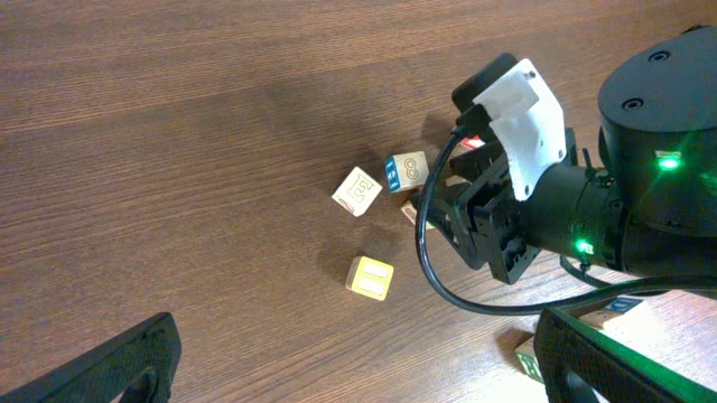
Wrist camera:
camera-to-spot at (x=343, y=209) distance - 13.5 inches
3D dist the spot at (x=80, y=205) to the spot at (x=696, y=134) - 15.0 inches
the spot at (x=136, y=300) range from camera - 11.5 inches
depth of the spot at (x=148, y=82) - 12.7 inches
